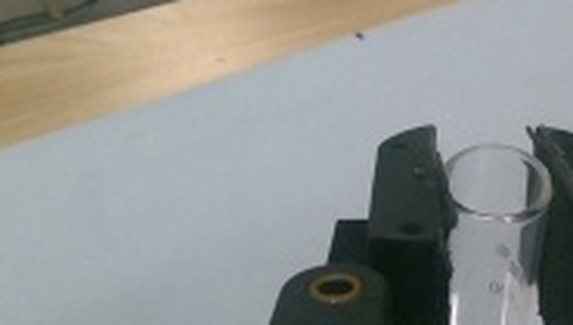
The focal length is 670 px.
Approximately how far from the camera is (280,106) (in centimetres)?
31.5

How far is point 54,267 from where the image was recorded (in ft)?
0.850

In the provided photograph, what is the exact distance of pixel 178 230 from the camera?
0.879ft

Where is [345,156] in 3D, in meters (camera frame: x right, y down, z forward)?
(0.026, -0.003, 0.291)

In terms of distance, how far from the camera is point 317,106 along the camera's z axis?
1.030 feet

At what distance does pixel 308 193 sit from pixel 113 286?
0.264ft

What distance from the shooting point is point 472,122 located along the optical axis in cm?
30.2

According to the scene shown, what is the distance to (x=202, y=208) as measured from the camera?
27.5 cm

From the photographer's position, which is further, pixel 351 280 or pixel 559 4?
pixel 559 4

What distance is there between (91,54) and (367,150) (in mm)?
171

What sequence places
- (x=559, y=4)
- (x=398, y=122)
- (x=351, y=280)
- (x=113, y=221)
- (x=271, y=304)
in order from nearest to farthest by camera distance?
(x=351, y=280)
(x=271, y=304)
(x=113, y=221)
(x=398, y=122)
(x=559, y=4)

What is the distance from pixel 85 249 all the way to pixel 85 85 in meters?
0.123

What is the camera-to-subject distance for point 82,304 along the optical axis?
247 mm

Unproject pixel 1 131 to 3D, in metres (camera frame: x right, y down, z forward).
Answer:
(-0.129, -0.014, 0.340)

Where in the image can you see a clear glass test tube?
[490, 270]

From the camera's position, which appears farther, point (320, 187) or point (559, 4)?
point (559, 4)

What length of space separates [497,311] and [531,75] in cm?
26.1

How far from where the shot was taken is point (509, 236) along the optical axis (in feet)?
0.273
